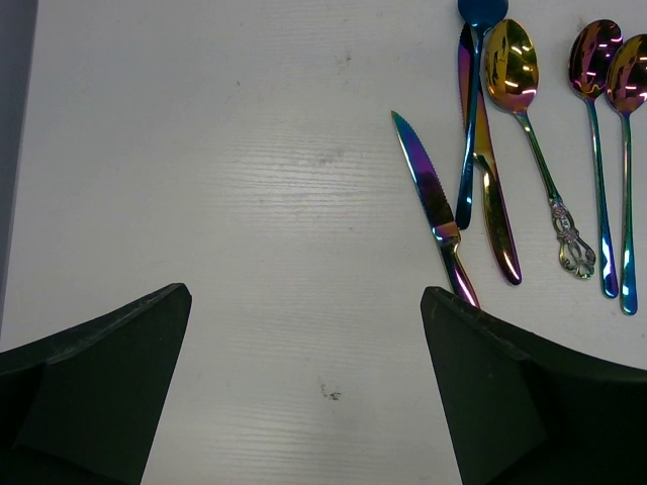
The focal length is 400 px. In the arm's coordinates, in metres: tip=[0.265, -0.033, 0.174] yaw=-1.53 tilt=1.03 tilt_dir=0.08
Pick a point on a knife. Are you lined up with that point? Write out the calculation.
Knife: at (430, 187)
Where the gripper would land if it went straight down: (325, 299)
Offset right in the picture ≈ 0.082 m
Offset up in the picture ≈ 0.088 m
Picture right, in the arm's axes = (cos(yaw), sin(yaw)) = (cos(-1.53), sin(-1.53)) = (0.041, -0.999)
Picture up, in the arm's axes = (-sin(yaw), cos(yaw)) = (0.999, 0.041)
Move = offset right × picture right + offset up × picture up = 0.082 × (0.041, -0.999) + 0.088 × (0.999, 0.041) = (0.091, -0.078) m
Target = tip + move = (0.265, -0.033) + (0.091, -0.078) = (0.356, -0.111) m
Distance to move = √(0.091² + (-0.078)²) = 0.120 m
Lined up (within 0.02 m)? 0.120 ≥ 0.02, so no
